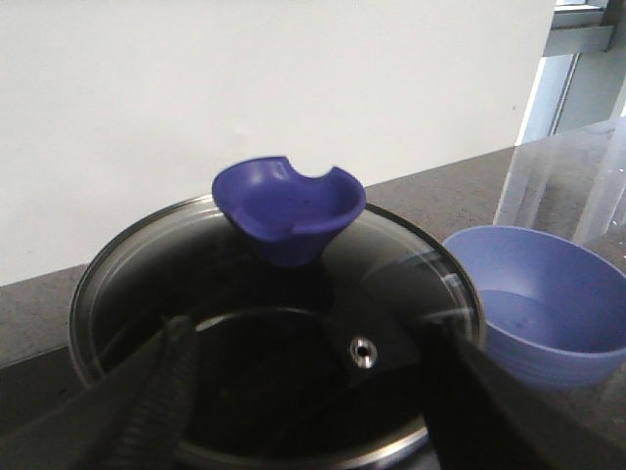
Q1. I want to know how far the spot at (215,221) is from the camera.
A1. 256 millimeters

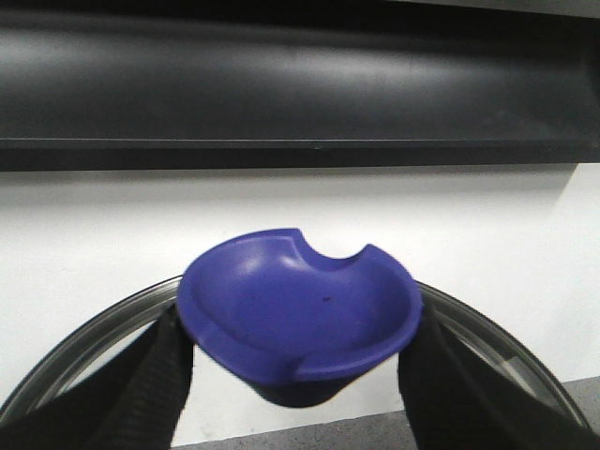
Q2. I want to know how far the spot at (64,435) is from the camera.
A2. 62 millimeters

